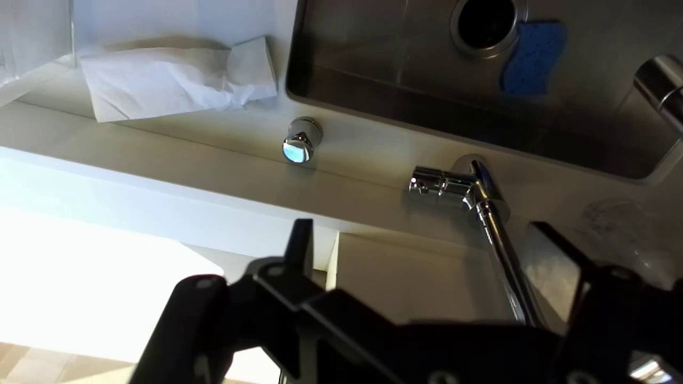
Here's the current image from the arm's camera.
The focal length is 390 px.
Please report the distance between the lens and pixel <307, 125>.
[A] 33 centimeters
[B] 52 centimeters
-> [B]
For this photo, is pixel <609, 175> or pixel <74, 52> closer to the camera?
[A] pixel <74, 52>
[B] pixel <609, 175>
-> [A]
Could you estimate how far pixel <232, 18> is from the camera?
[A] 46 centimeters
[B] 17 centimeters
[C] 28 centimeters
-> [A]
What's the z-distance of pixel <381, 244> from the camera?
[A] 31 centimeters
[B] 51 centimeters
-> [B]
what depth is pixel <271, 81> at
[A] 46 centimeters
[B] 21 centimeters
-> [A]
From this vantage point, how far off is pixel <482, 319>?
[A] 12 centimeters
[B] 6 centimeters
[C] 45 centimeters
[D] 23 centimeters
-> [C]
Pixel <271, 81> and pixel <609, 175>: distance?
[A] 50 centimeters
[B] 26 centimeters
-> [A]
